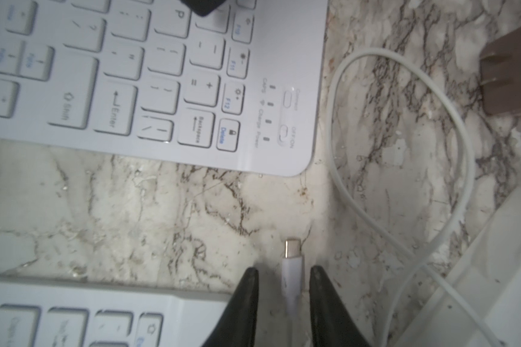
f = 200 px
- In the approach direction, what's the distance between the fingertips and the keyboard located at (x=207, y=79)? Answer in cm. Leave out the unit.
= 4.0
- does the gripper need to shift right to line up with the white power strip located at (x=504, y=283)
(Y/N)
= Y
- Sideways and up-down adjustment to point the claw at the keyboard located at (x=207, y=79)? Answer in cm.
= left: 3.5; up: 7.9
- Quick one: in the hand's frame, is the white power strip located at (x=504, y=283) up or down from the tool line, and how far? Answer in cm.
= down: 0.5
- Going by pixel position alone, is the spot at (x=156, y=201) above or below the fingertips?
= above
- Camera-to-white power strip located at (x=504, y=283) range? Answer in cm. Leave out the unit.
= 9.9
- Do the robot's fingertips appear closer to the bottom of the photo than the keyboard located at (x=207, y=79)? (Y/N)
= Y
